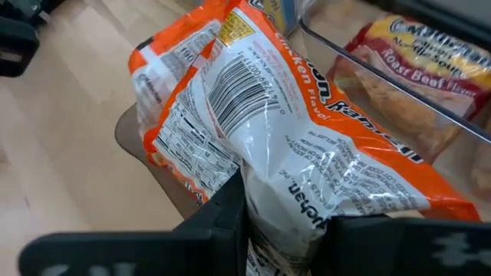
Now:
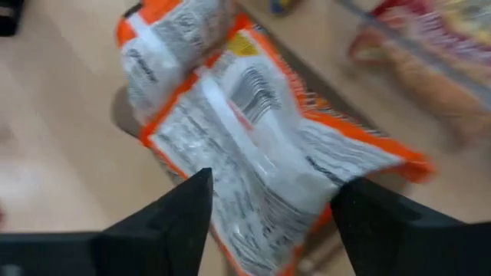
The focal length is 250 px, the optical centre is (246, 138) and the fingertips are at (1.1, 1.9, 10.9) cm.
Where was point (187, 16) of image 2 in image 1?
[189, 49]
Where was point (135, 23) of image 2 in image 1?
[146, 53]
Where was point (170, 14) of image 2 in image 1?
[176, 47]
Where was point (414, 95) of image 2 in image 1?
[385, 116]
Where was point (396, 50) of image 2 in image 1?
[367, 78]
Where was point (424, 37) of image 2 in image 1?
[386, 68]
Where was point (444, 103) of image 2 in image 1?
[409, 120]
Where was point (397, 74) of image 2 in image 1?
[369, 99]
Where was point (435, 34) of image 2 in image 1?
[394, 66]
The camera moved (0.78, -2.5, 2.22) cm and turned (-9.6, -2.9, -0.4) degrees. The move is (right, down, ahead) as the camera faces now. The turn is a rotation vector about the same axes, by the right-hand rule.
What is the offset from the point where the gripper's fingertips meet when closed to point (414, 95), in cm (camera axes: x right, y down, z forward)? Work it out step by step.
Same point in image 1: (385, 116)
Lens distortion: small
Without the rotation = (385, 116) rotated by (9.6, 2.9, 0.4) degrees = (407, 72)
Parallax in y = 72 - 95 = -23 px
Pixels from centre = 72 - 138 = -66 px
Depth = (focal length · move down - pixels from centre · move ahead) / parallax = (250 · (-2.5) - (-66) · 2.22) / (-23) = (-625 - (-146.52)) / (-23) = -478.48 / (-23) = 20.8 cm
Right of the camera ≈ 14.1 cm
Down from the camera ≈ -3.7 cm
Offset = (right, down, depth) - fingertips = (14.1, -3.7, 20.8) - (1.1, 1.9, 10.9) = (13.0, -5.6, 9.9) cm
If I closed now, would that point be between the fingertips? no
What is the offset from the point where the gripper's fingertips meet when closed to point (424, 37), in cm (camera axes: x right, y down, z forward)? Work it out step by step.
Same point in image 1: (386, 68)
Lens distortion: small
Without the rotation = (386, 68) rotated by (9.6, 2.9, 0.4) degrees = (414, 18)
Parallax in y = 18 - 37 = -19 px
Pixels from centre = 18 - 138 = -120 px
Depth = (focal length · move down - pixels from centre · move ahead) / parallax = (250 · (-2.5) - (-120) · 2.22) / (-19) = (-625 - (-266.4)) / (-19) = -358.6 / (-19) = 18.9 cm
Right of the camera ≈ 13.6 cm
Down from the camera ≈ -7.7 cm
Offset = (right, down, depth) - fingertips = (13.6, -7.7, 18.9) - (1.1, 1.9, 10.9) = (12.5, -9.6, 8.0) cm
If I closed now, would that point be between the fingertips? no
